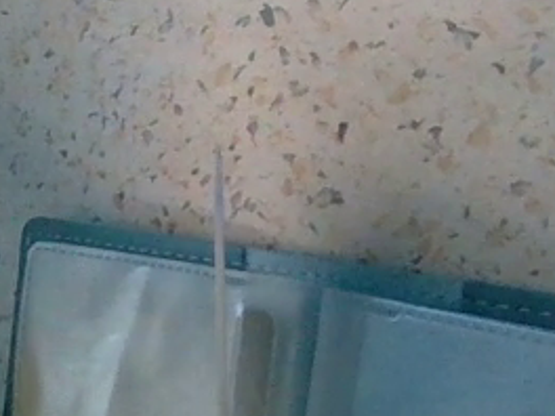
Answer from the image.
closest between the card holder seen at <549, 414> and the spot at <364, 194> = card holder seen at <549, 414>
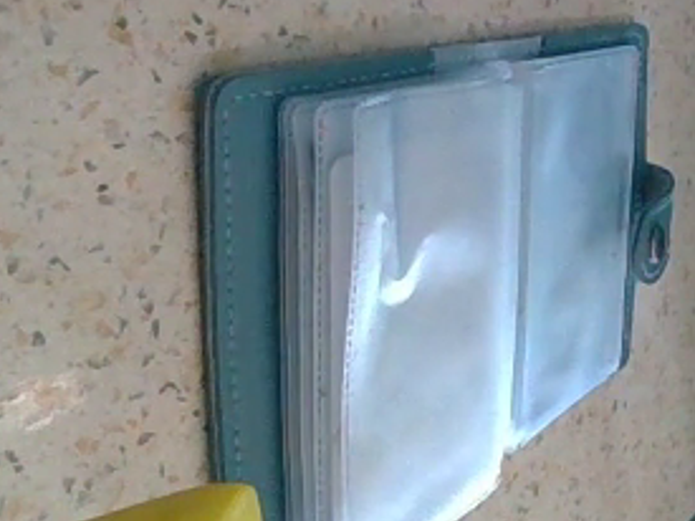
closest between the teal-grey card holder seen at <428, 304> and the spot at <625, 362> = teal-grey card holder seen at <428, 304>
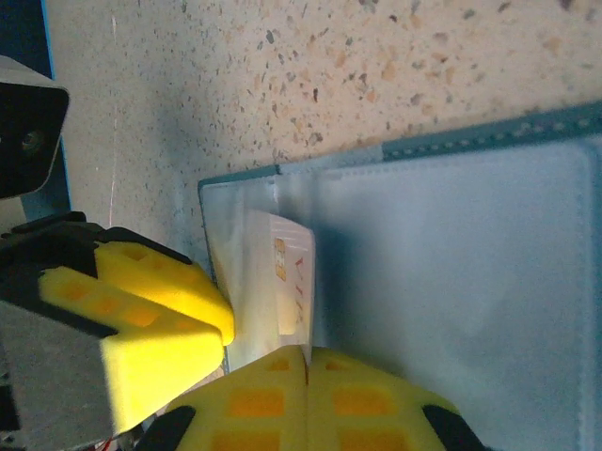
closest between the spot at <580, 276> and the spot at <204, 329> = spot at <580, 276>
